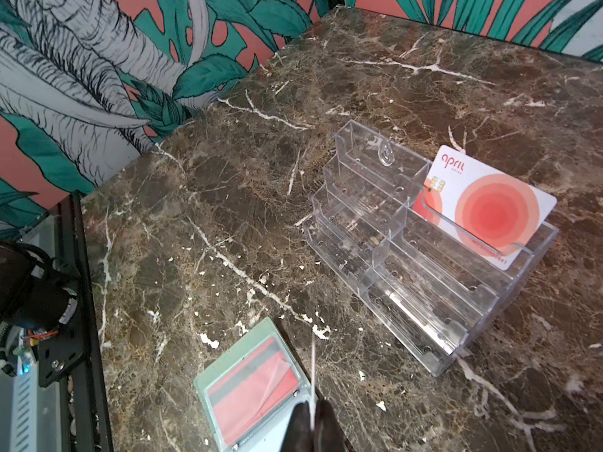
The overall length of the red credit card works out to 88mm.
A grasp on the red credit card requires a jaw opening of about 57mm.
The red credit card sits 285mm from the camera.
